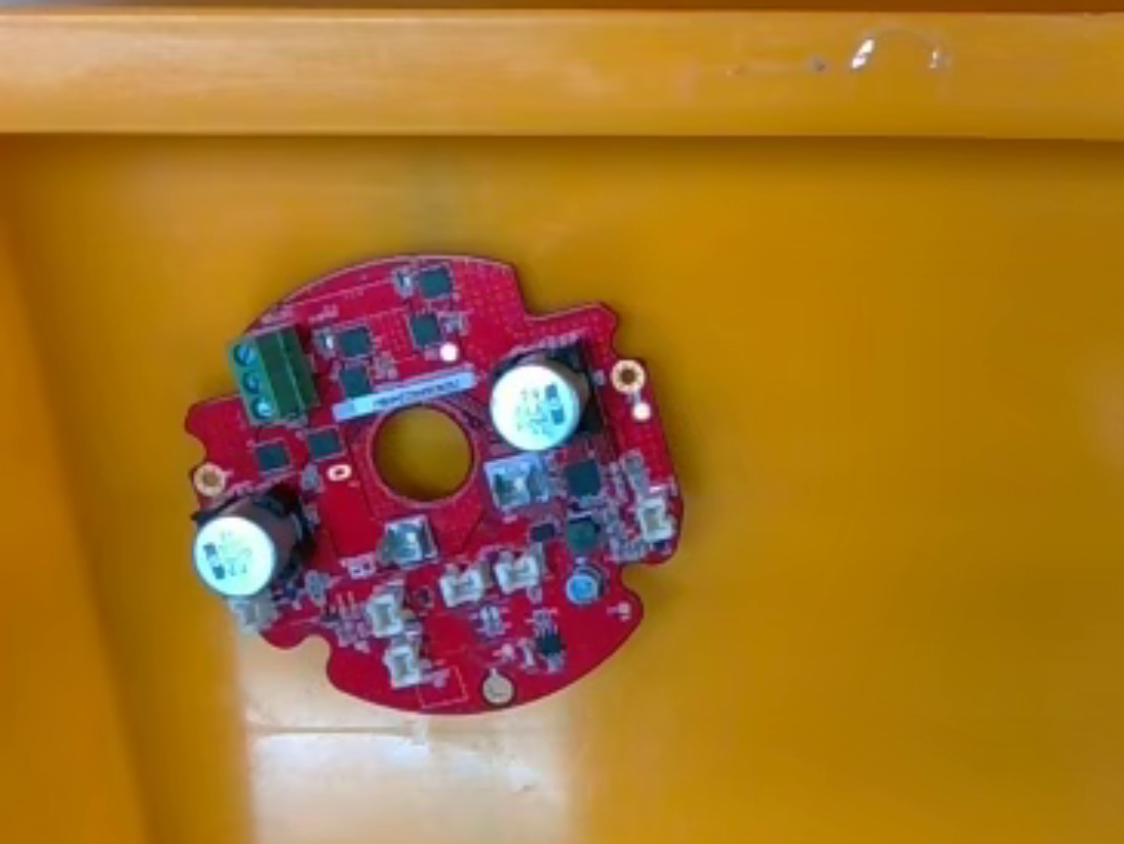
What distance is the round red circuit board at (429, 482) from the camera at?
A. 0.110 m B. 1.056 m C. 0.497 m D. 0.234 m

D

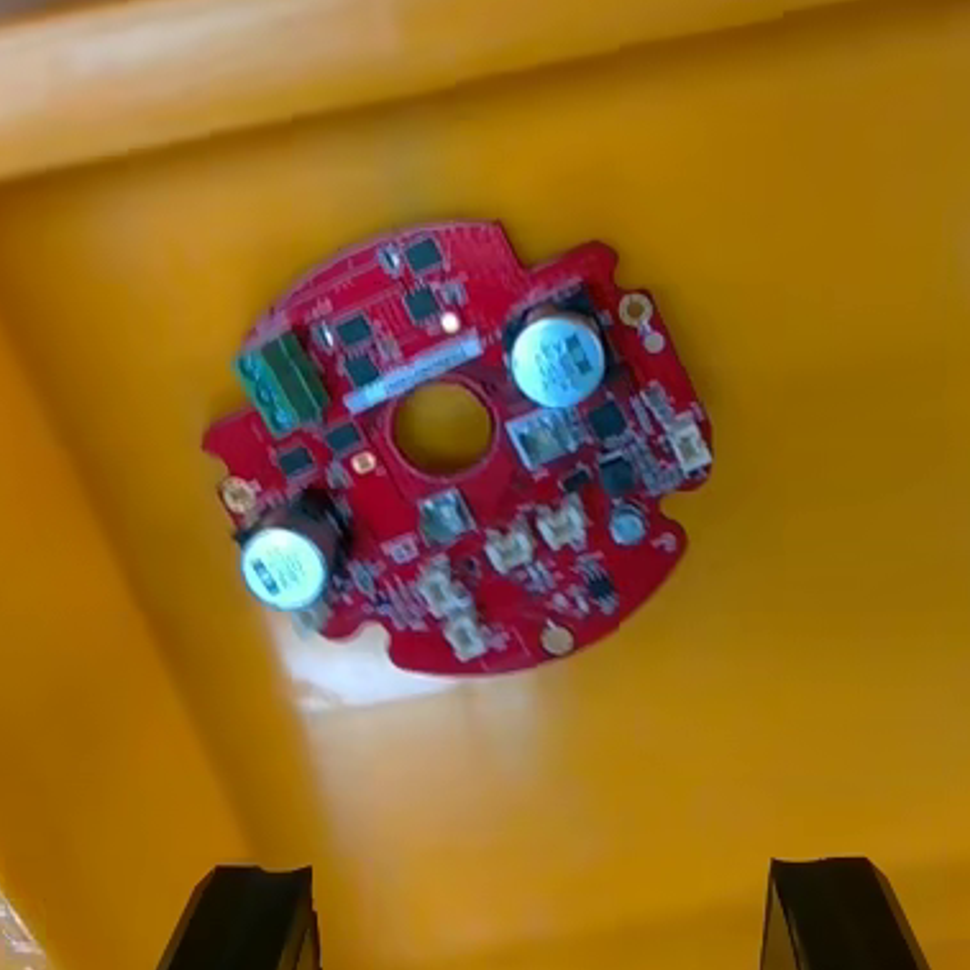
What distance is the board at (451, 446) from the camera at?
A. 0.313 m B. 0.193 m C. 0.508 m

B

